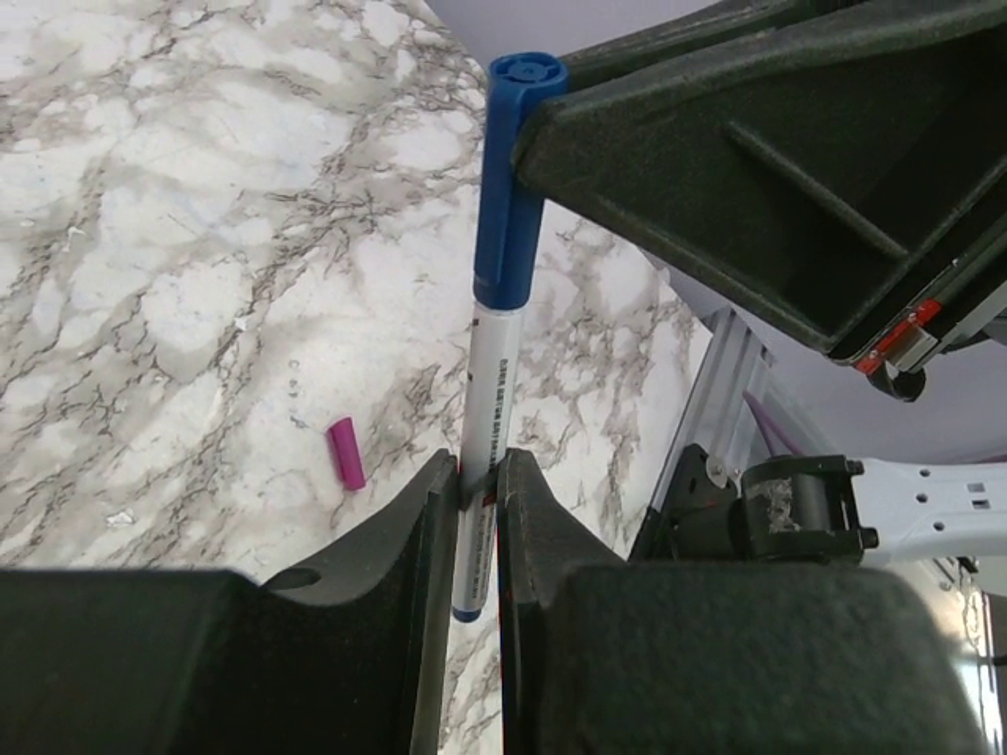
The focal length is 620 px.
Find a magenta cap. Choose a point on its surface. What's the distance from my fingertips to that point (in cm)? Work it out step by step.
Where the fingertips would meet: at (479, 462), depth ≈ 14.9 cm
Magenta cap: at (340, 433), depth ≈ 35.4 cm
Ahead = object depth − fingertip depth = 35.4 − 14.9 = 20.5 cm
Right of the fingertips ≈ -9.0 cm
Down from the fingertips ≈ 0.9 cm
Total distance = √(ahead² + right² + down²) = √(20.5² + (-9.0)² + 0.9²) = 22.4 cm
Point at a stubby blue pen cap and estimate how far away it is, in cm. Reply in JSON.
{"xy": [526, 79], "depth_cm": 9.2}
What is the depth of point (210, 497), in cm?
30.8
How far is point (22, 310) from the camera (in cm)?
28.8
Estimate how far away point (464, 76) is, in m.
0.564
